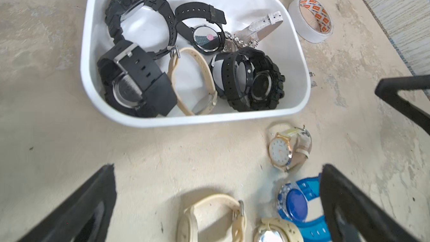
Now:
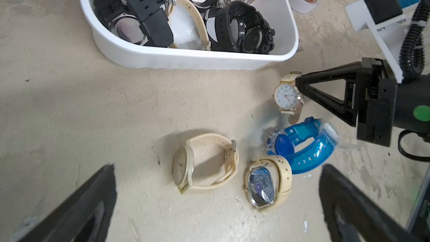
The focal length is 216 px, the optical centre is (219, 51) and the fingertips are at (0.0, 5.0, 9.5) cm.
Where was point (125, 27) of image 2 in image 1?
[128, 83]
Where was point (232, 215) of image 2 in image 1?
out of view
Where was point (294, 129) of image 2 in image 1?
[307, 183]
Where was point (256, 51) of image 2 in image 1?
[265, 98]
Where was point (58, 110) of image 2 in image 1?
[60, 178]
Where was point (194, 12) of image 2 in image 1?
[200, 60]
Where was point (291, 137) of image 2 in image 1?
[304, 191]
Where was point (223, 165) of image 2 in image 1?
[231, 228]
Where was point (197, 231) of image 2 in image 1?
out of view
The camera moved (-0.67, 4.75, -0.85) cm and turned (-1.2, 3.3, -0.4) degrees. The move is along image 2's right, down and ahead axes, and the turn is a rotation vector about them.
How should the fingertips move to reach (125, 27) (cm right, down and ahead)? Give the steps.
In image 1: (128, 83)
Lens distortion: small
Without the rotation = (128, 83) rotated by (1.2, -3.3, 0.4) degrees = (113, 78)
Parallax in y = 78 - 27 = 51 px
Pixels from centre = 78 - 51 = 27 px
Depth = (focal length * move down - pixels from centre * move ahead) / parallax = (216 * 4.75 - 27 * (-0.85)) / 51 = (1026 - (-22.95)) / 51 = 1048.95 / 51 = 20.6 cm
Right of the camera = (x - centre x) * depth / focal length = (125 - 219) * 20.6 / 216 = -9.0 cm
Down from the camera = (y - centre y) * depth / focal length = (27 - 51) * 20.6 / 216 = -2.3 cm
Offset = (right, down, depth) - fingertips = (-9.0, -2.3, 20.6) - (0.0, 5.0, 9.5) = (-9.0, -7.3, 11.1) cm
Would the fingertips close on that exact spot? no
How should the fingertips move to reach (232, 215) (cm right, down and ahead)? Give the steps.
In image 1: out of view, so can't triangulate
Depth by eye ≈ 21.1 cm
Right of the camera ≈ 1.4 cm
Down from the camera ≈ 15.0 cm
Offset = (right, down, depth) - fingertips = (1.4, 15.0, 21.1) - (0.0, 5.0, 9.5) = (1.4, 10.0, 11.6) cm
Would the fingertips close on that exact spot? no
